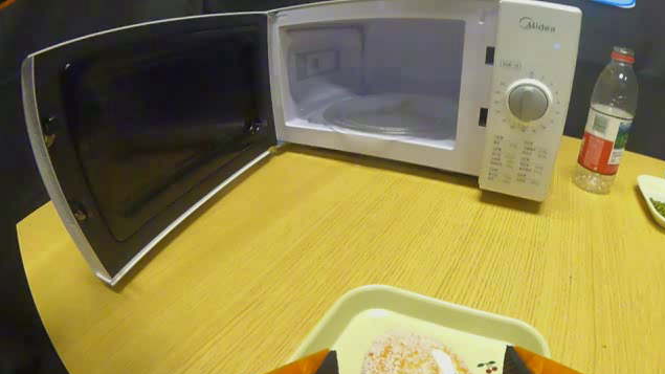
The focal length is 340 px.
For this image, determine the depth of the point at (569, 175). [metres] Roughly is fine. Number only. 0.39
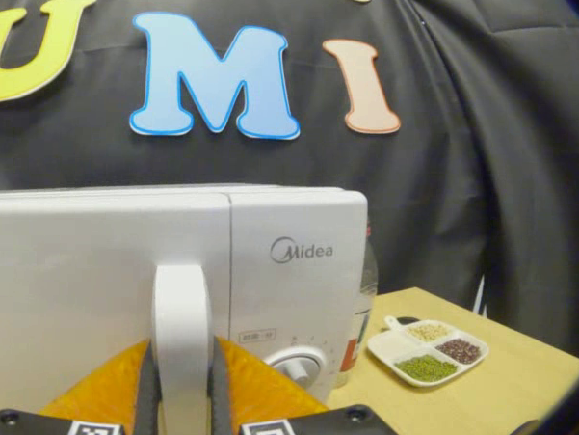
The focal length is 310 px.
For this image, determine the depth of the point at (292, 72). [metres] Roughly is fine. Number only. 0.68
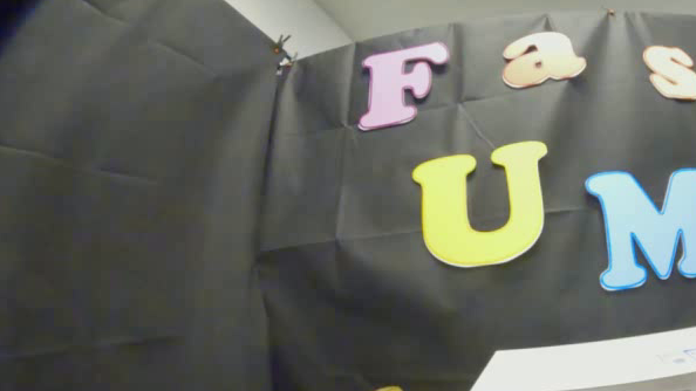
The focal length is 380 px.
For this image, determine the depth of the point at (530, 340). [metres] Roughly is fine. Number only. 0.74
